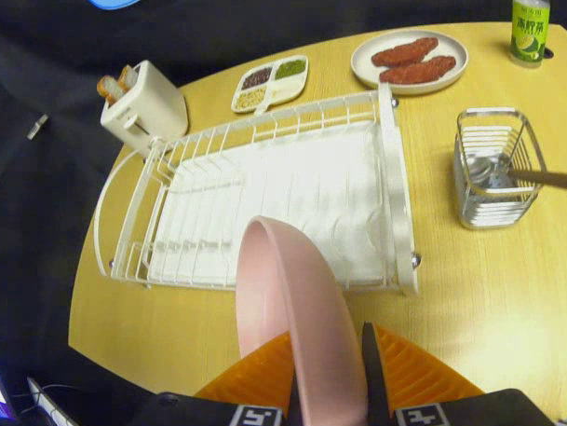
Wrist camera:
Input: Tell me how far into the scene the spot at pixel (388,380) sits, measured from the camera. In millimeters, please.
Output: 85 millimeters
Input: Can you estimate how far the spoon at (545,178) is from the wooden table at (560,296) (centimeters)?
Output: 14.6 centimeters
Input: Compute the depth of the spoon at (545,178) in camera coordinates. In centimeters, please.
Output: 16.4 centimeters
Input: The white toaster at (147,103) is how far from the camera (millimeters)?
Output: 488 millimeters
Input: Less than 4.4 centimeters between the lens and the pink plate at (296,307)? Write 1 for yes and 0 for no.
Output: 0
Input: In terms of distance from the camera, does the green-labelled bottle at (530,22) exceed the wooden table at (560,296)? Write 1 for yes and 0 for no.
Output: 1
